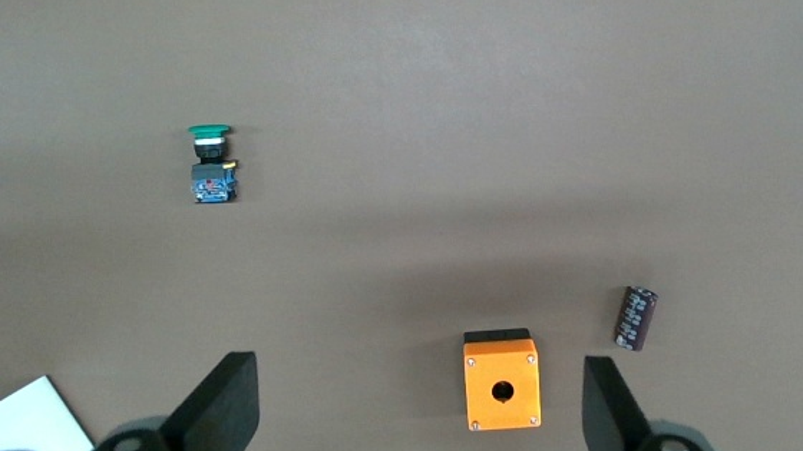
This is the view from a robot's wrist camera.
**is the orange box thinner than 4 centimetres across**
no

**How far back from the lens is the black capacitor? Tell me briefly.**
The black capacitor appears at a camera distance of 58.4 centimetres.

